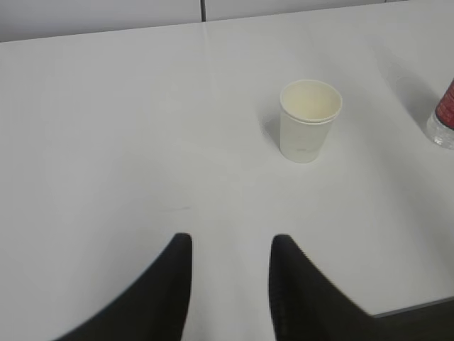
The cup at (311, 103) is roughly 2.3 in across.
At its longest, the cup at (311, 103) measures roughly 4.0 in.
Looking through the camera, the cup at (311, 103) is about 17.2 in away.
